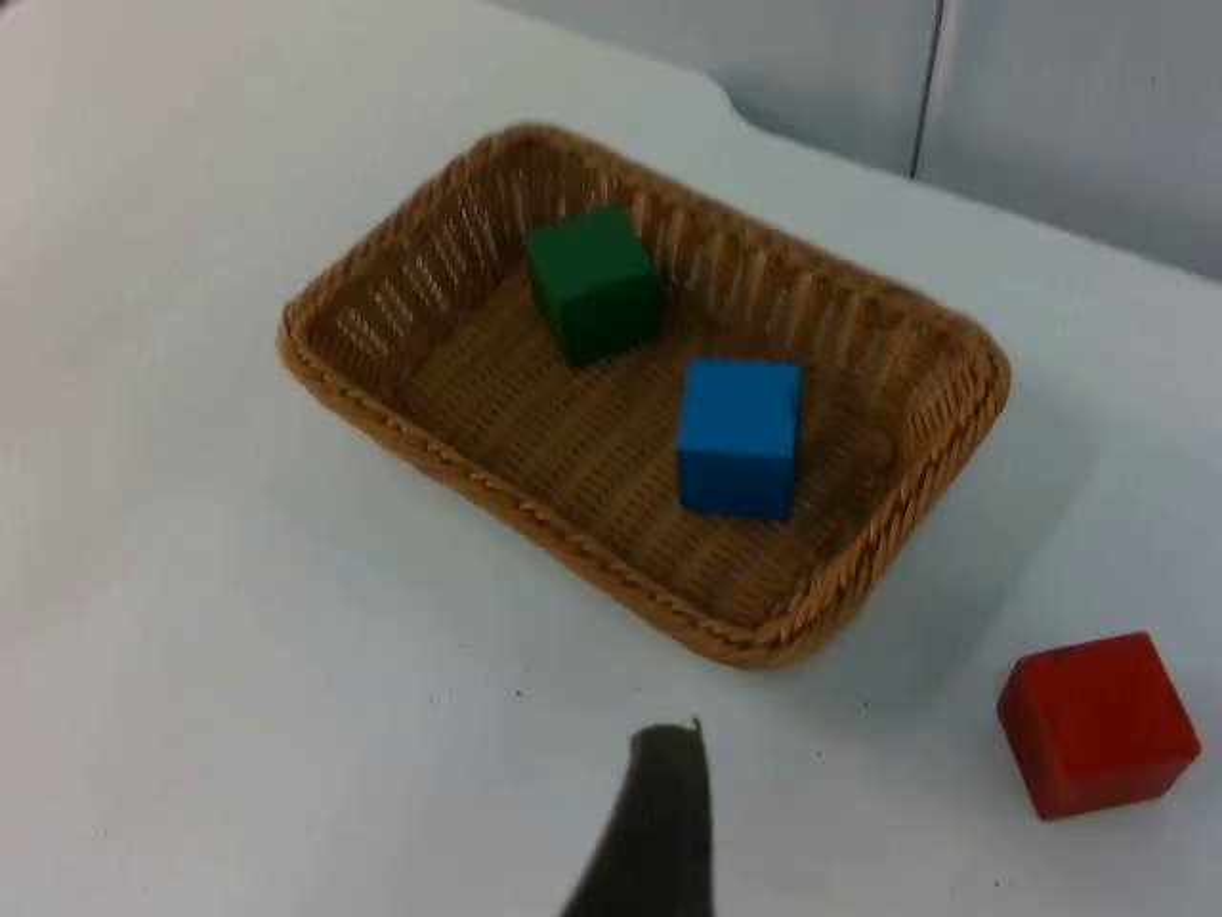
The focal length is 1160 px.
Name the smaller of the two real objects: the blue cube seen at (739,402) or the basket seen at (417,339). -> The blue cube.
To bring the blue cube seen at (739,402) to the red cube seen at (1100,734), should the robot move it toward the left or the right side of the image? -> Right.
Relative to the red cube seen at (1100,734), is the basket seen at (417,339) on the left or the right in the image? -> Left.
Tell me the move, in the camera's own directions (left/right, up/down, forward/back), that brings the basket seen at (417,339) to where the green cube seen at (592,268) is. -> 3.5 inches right, 1.1 inches up, 1.8 inches back.
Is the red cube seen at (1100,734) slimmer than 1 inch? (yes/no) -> No.
